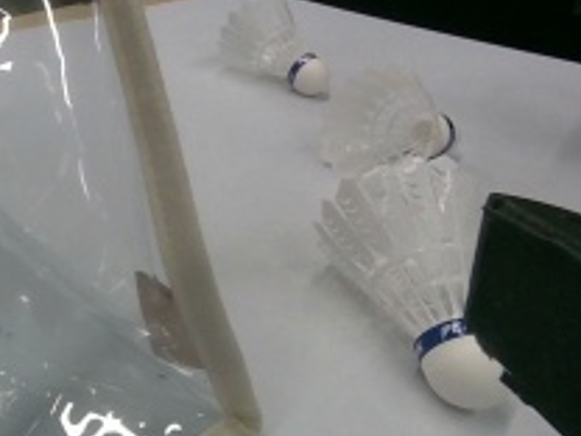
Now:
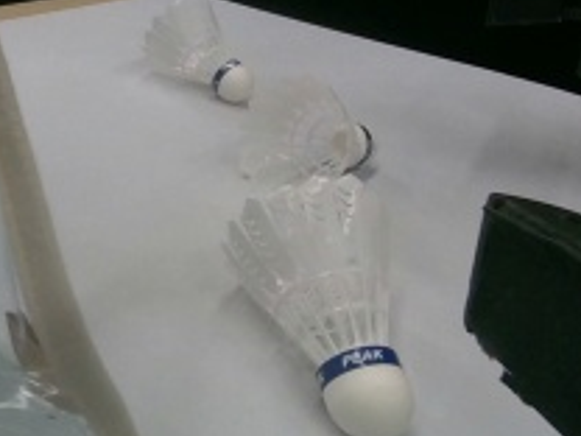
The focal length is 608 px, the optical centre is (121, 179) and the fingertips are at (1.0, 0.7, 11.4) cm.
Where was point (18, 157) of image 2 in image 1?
[161, 127]
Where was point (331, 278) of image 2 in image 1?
[427, 253]
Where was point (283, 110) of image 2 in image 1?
[365, 100]
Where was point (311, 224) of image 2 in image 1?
[407, 202]
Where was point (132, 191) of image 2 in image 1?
[218, 177]
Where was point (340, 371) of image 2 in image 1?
[439, 341]
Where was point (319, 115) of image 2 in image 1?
[401, 105]
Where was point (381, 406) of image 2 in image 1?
[480, 375]
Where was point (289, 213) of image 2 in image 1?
[384, 192]
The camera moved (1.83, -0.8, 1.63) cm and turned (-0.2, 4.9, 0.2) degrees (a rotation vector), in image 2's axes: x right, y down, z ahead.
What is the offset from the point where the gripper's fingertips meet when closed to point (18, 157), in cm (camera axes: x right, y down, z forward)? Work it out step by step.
Match in image 1: (161, 127)
Lens distortion: small
Corrected for the turn = (161, 127) rotated by (0.2, -4.9, -0.2) degrees = (109, 125)
Disparity in x = 109 - 18 = 91 px
Pixels from centre = 109 - 121 = -12 px
Depth = (focal length * move right - pixels from centre * move ahead) / disparity = (608 * 1.83 - (-12) * 1.63) / 91 = (1112.64 - (-19.56)) / 91 = 1132.2 / 91 = 12.4 cm
Right of the camera = (x - centre x) * depth / focal length = (18 - 121) * 12.4 / 608 = -2.1 cm
Down from the camera = (y - centre y) * depth / focal length = (157 - 179) * 12.4 / 608 = -0.4 cm
Offset = (right, down, depth) - fingertips = (-2.1, -0.4, 12.4) - (1.0, 0.7, 11.4) = (-3.1, -1.1, 1.0) cm
Between the fingers? maybe
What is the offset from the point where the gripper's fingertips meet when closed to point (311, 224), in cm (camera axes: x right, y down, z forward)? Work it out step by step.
Match in image 1: (407, 202)
Lens distortion: small
Corrected for the turn = (407, 202) rotated by (0.2, -4.9, -0.2) degrees = (346, 198)
Disparity in x = 346 - 311 = 35 px
Pixels from centre = 346 - 121 = 225 px
Depth = (focal length * move right - pixels from centre * move ahead) / disparity = (608 * 1.83 - 225 * 1.63) / 35 = (1112.64 - 366.75) / 35 = 745.89 / 35 = 21.3 cm
Right of the camera = (x - centre x) * depth / focal length = (311 - 121) * 21.3 / 608 = 6.7 cm
Down from the camera = (y - centre y) * depth / focal length = (224 - 179) * 21.3 / 608 = 1.6 cm
Offset = (right, down, depth) - fingertips = (6.7, 1.6, 21.3) - (1.0, 0.7, 11.4) = (5.7, 0.9, 9.9) cm
Between the fingers? no
